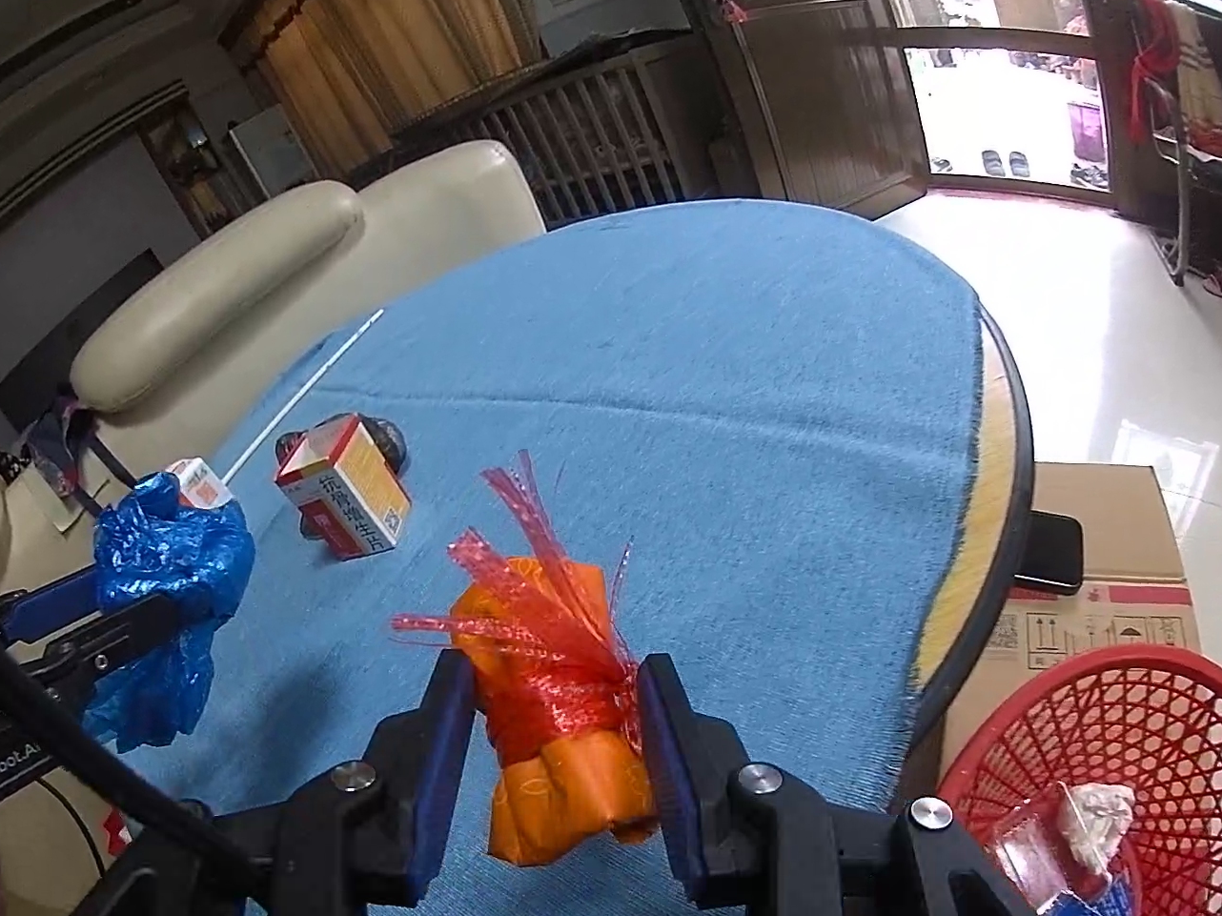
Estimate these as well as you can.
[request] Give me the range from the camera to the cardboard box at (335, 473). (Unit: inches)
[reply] Maybe 13.3in.
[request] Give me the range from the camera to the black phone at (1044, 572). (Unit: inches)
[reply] Maybe 13.1in.
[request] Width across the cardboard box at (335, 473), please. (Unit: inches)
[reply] Around 2.5in across.
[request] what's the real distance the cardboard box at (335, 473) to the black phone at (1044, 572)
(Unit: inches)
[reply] Close to 20.4in.
